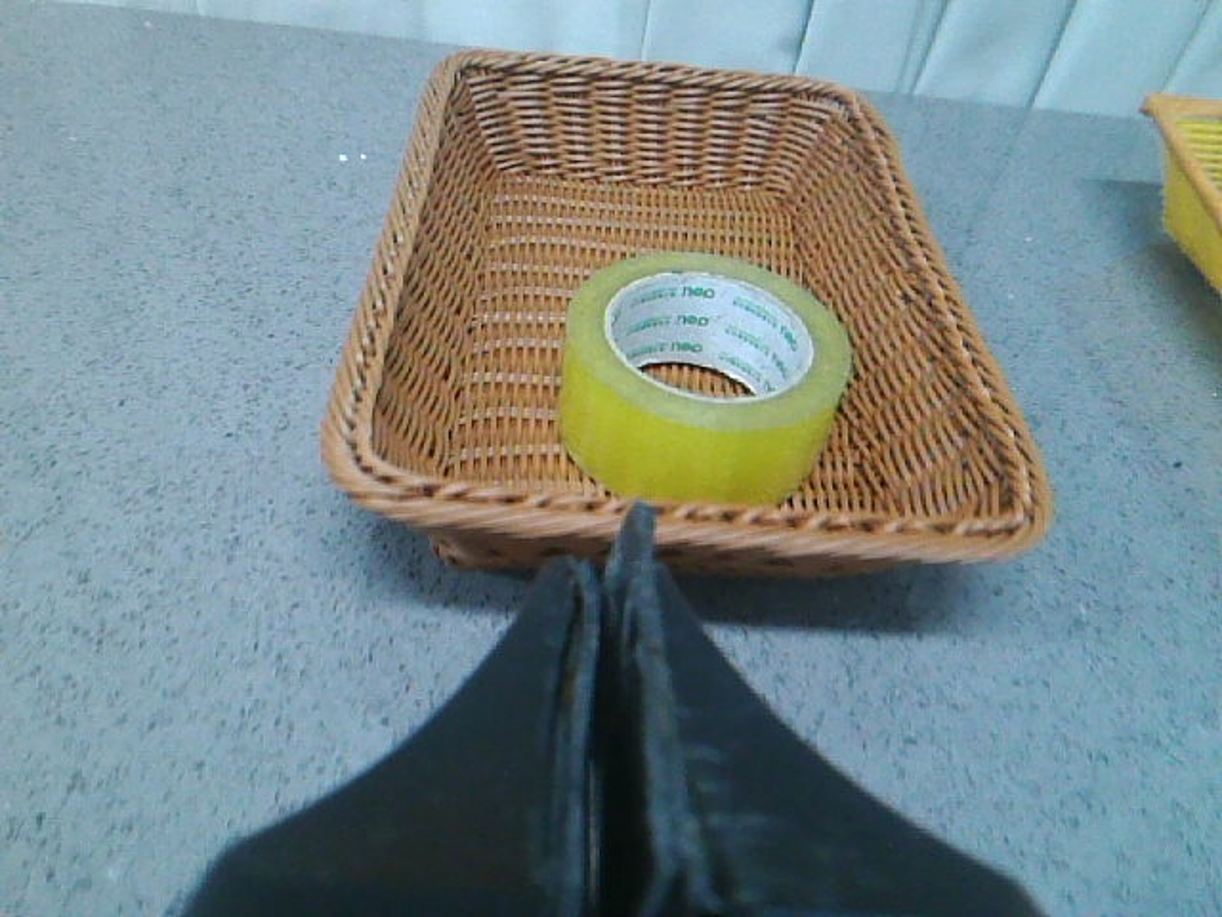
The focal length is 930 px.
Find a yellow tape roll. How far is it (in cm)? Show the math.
Position in the image: (655, 440)
Endpoints: (565, 365), (840, 392)
Size in pixels = √((840 - 565)² + (392 - 365)²) = 276 px
Physical size ≈ 10.2 cm
Depth = focal length × physical size / size in pixels = 930 × 10.2 / 276 = 34.4 cm
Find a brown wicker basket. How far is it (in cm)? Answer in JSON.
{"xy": [554, 167], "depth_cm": 54.0}
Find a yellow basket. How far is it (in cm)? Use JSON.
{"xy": [1190, 123], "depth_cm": 56.3}
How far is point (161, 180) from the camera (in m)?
0.508
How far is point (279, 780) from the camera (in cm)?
28.1
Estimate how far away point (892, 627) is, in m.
0.348
